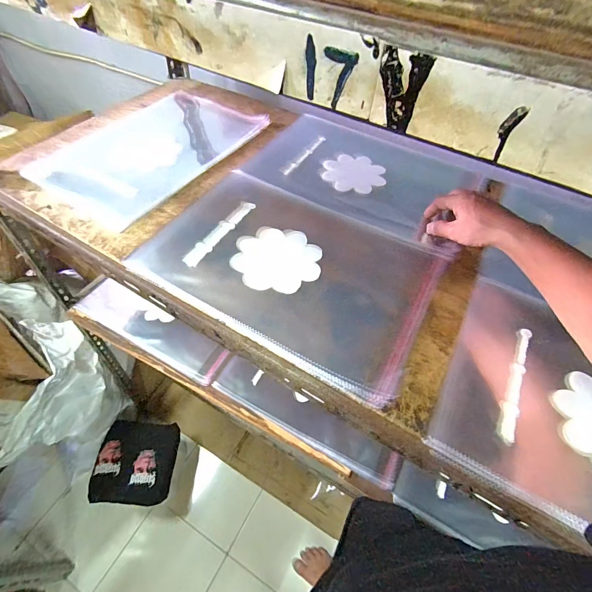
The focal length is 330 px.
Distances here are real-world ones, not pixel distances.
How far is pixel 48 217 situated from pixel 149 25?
455 millimetres

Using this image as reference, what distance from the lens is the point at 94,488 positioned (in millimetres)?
1028

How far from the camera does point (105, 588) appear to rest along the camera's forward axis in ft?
3.393

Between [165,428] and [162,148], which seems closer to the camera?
[162,148]

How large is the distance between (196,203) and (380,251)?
11.96 inches

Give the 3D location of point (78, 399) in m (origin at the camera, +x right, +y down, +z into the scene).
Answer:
(-0.624, 0.296, 0.947)

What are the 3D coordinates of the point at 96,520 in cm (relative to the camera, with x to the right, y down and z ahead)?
(-67.7, 76.2, 112.2)

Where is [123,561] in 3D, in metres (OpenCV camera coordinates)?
(-0.558, 0.862, 1.070)

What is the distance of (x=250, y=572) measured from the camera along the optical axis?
105.4 centimetres

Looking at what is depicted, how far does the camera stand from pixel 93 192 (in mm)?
553

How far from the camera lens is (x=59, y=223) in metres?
0.509

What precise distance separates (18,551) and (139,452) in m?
0.484

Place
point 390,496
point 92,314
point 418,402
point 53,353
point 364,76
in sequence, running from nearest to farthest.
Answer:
point 364,76 < point 418,402 < point 390,496 < point 92,314 < point 53,353

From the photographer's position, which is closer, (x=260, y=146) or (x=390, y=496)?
(x=390, y=496)

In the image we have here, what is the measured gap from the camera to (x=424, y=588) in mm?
379

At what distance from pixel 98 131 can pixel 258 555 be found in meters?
1.277

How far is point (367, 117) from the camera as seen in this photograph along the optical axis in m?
0.148

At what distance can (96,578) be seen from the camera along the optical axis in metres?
1.045

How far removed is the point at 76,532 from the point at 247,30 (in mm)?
1506

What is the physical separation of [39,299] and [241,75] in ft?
4.311

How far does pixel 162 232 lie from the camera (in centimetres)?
49.9

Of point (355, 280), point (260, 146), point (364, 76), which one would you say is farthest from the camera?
point (260, 146)

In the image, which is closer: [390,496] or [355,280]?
[355,280]
